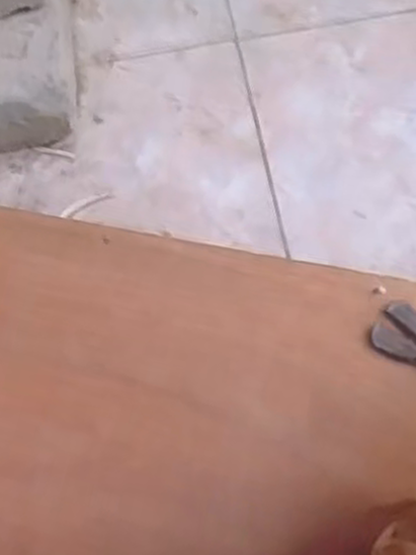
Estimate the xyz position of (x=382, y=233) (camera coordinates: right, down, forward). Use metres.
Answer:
(0.179, -0.047, 0.831)

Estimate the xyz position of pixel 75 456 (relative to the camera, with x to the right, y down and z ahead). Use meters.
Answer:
(-0.101, 0.135, 0.614)

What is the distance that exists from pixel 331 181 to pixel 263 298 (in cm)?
28.1

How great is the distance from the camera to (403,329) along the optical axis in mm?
608

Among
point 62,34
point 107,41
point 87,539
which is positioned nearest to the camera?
point 87,539

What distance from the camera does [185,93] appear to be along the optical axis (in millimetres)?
908

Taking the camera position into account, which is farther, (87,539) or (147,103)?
(147,103)

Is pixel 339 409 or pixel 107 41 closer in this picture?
pixel 339 409

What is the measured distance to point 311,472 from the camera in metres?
0.620

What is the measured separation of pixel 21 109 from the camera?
805 millimetres

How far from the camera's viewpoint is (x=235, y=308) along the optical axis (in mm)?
617

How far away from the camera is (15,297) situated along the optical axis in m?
0.617

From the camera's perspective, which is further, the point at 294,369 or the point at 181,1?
the point at 181,1

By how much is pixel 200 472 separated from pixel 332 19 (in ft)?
1.888

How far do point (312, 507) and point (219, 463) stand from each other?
0.247 feet

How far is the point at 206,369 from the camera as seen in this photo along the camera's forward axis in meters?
0.620

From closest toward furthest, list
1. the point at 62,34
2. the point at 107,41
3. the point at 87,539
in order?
the point at 87,539 < the point at 62,34 < the point at 107,41

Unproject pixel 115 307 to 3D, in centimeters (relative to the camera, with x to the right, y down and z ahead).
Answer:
(-7.1, 2.3, 61.0)

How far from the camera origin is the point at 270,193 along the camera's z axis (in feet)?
2.811

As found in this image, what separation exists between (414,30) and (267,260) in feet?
1.527

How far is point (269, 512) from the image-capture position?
621mm

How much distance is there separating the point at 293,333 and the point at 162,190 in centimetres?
30.4

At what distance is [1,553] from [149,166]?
0.435 metres
